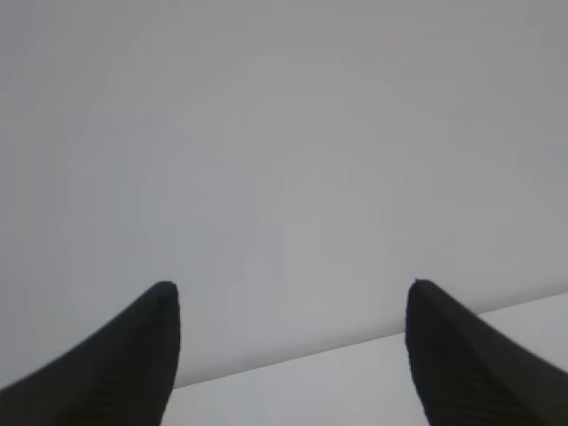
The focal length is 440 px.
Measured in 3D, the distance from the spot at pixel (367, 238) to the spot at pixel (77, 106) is 32.5 centimeters.
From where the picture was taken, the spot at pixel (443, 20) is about 40.4 centimeters away.
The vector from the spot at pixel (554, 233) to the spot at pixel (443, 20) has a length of 31.4 centimeters.
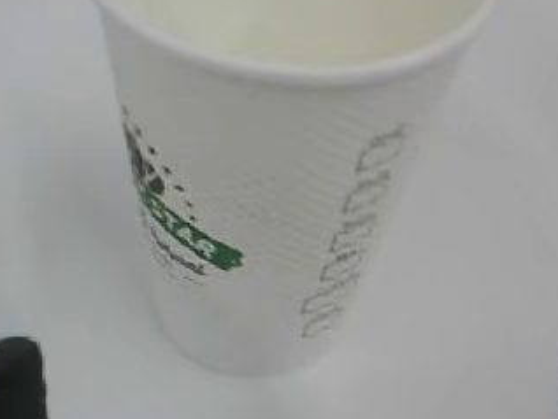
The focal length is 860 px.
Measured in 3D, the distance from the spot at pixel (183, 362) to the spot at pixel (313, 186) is 9.1 centimeters.
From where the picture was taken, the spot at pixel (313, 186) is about 17.5 centimeters away.
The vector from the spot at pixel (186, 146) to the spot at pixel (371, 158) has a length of 3.7 centimeters.
